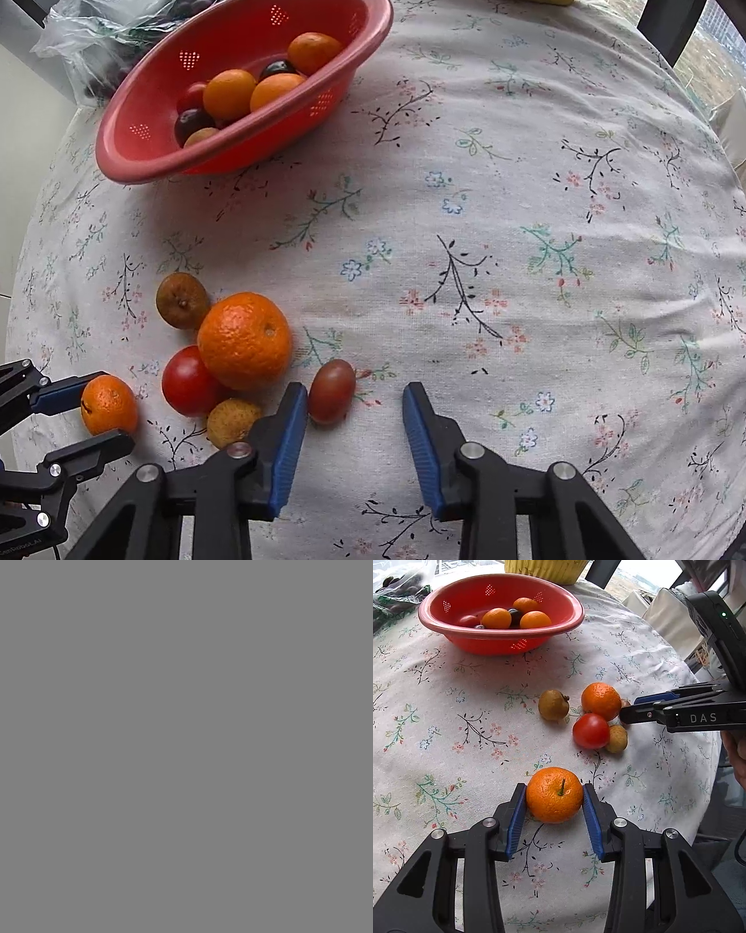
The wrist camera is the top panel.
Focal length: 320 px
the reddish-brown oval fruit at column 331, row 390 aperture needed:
17 mm
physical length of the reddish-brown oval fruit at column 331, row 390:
28 mm
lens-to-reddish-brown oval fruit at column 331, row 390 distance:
118 mm
